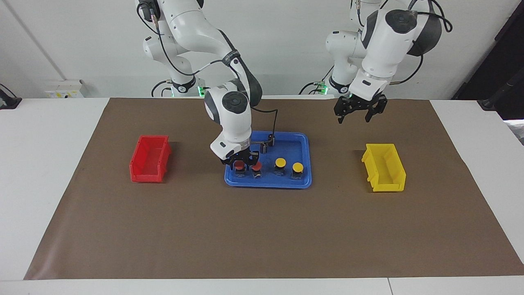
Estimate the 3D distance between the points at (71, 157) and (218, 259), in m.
0.75
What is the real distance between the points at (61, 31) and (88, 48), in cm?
15.6
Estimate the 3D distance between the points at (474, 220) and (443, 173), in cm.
19.5
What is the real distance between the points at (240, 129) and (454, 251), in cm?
82.4
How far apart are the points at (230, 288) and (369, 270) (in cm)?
44.0
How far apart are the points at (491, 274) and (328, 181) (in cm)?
57.8
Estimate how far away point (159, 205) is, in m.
0.92
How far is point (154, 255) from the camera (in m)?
0.82
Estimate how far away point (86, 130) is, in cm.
110.9
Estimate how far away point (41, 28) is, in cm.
153.8
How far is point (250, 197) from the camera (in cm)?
94.2
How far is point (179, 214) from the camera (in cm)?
89.9
